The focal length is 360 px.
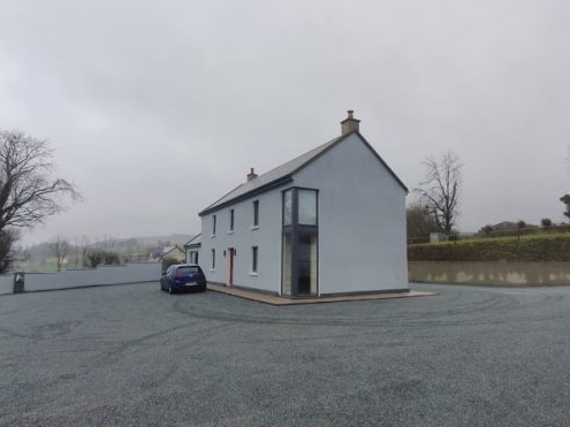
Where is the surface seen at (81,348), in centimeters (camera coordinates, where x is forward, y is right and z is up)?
(785, -444, -294)

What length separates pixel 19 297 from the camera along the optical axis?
72.8 ft

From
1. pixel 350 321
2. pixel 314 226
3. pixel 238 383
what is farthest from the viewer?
pixel 314 226

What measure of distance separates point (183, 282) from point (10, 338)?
10.5 m

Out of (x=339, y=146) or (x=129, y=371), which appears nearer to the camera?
(x=129, y=371)

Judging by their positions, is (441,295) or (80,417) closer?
(80,417)

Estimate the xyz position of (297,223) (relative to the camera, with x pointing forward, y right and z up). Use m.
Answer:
(16.18, 0.59, -0.48)

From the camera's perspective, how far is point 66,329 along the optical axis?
1013cm

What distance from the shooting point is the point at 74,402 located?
4.77 meters

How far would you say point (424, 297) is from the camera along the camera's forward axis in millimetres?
16497

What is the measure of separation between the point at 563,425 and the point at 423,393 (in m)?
1.50

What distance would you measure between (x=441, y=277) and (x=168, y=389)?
85.4 feet

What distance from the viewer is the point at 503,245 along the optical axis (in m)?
24.0

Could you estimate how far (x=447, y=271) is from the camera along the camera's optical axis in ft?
87.5

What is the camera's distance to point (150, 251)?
78.6 meters

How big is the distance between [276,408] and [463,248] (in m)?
26.2

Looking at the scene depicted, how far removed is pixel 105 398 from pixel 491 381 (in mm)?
5391

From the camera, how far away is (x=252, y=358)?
21.6 feet

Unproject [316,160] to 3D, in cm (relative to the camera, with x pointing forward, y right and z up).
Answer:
(1703, 150, 253)

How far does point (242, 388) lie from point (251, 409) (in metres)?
0.76

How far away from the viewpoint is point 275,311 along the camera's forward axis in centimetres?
1267

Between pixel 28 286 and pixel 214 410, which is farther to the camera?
pixel 28 286

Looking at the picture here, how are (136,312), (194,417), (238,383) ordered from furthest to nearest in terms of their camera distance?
(136,312)
(238,383)
(194,417)
